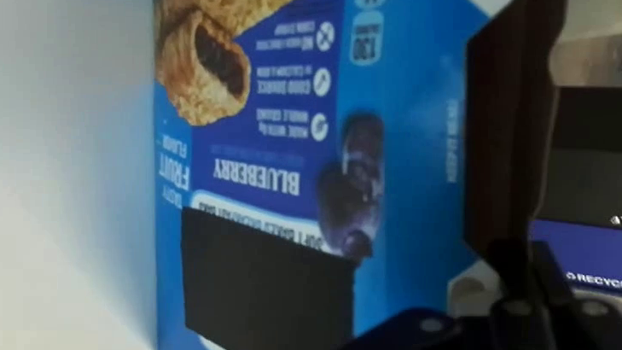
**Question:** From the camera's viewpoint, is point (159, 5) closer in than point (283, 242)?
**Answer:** no

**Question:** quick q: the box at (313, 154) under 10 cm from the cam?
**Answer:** no

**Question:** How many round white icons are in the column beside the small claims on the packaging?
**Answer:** Three

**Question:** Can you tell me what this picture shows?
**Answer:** It shows an upside-down blue box of blueberry soft-baked breakfast bars beside a pale surface, with dark gripper parts at the lower right.

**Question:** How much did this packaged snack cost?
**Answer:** Can't tell from the photo

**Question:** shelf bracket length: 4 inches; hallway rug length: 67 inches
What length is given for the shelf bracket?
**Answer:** The shelf bracket's length is given as 4 inches.

